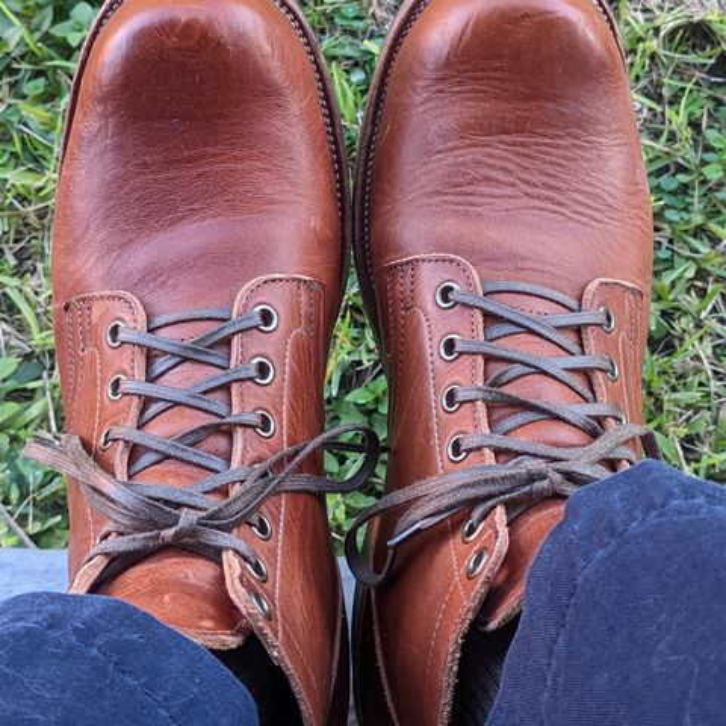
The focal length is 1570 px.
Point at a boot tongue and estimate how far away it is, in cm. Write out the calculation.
Position in the image: (180, 569)
Endpoints: (180, 324), (189, 636)
Span in pixels = √((189 - 180)² + (636 - 324)²) = 312 px
Actual span ≈ 10.8 cm
Depth = focal length · actual span / span in pixels = 1570 · 10.8 / 312 = 54.3 cm
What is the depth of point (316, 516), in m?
0.604
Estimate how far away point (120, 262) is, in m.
0.642
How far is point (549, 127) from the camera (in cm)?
65.4
